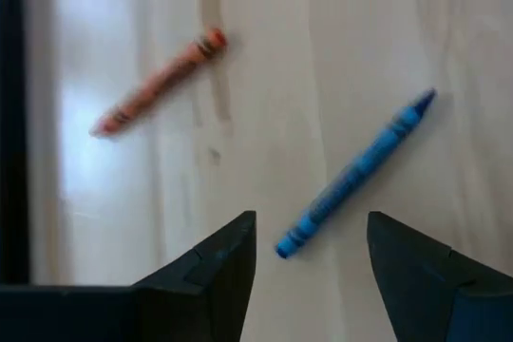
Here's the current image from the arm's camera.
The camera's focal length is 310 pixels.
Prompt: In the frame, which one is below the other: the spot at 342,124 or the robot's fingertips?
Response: the robot's fingertips

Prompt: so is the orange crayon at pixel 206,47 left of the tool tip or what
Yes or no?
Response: yes

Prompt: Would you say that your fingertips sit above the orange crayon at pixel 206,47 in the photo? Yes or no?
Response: no

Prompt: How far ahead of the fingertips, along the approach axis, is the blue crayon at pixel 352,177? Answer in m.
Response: 0.024 m

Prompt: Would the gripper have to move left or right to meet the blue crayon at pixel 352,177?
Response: right

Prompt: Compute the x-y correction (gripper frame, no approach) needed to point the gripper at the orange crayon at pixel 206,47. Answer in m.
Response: left: 0.052 m / up: 0.063 m

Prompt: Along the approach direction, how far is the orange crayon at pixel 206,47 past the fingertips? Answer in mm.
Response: 72 mm

